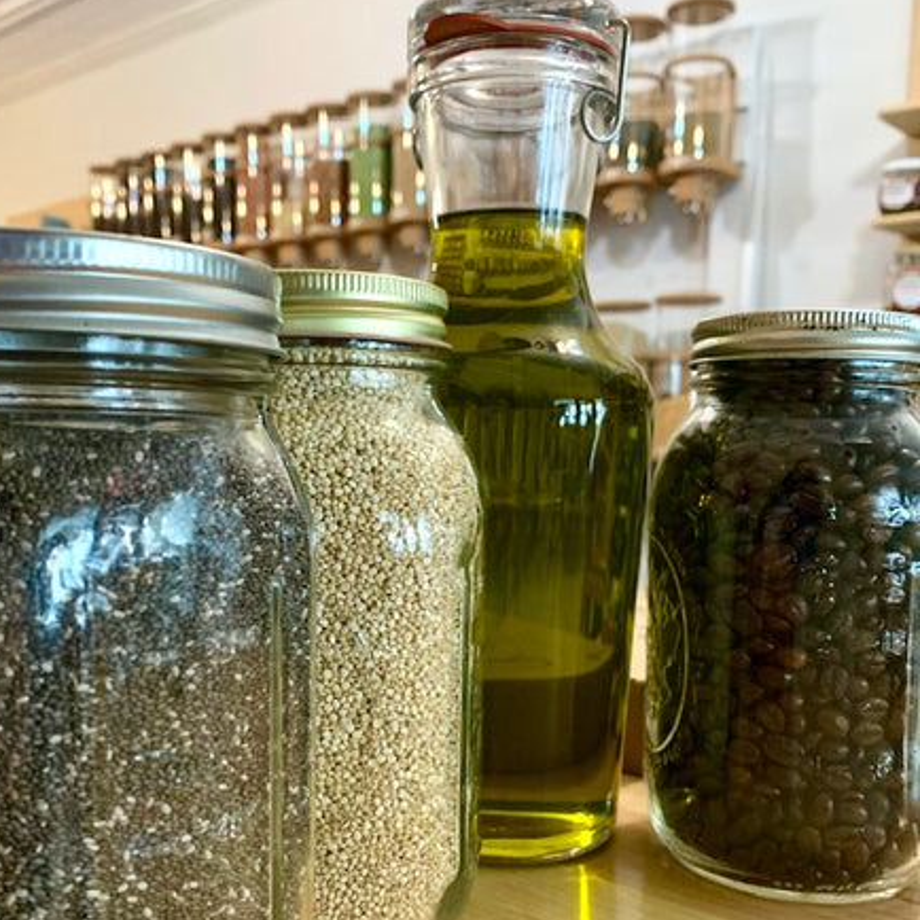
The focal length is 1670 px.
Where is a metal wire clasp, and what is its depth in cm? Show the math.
Location: (605, 98)
Opposite edges: (596, 143), (626, 20)
Apparent size = sqrt((626 - 596)^2 + (143 - 20)^2) = 127 px
Real size ≈ 4.7 cm
Distance from the camera = focal length * real size / apparent size = 1670 * 4.7 / 127 = 61.8 cm
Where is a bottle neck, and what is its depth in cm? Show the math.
Location: (507, 193)
Opposite edges: (494, 71), (524, 323)
Apparent size = sqrt((524 - 494)^2 + (323 - 71)^2) = 254 px
Real size ≈ 9.2 cm
Distance from the camera = focal length * real size / apparent size = 1670 * 9.2 / 254 = 60.5 cm
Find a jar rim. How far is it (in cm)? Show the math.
Location: (516, 13)
Opposite edges: (414, 13), (617, 13)
Apparent size = 617 - 414 = 203 px
Real size ≈ 7.1 cm
Distance from the camera = focal length * real size / apparent size = 1670 * 7.1 / 203 = 58.4 cm
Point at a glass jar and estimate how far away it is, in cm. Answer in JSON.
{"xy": [537, 395], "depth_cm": 58.9}
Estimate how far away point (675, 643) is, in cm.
61.3
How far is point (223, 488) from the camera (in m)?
0.449
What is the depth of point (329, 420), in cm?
50.6
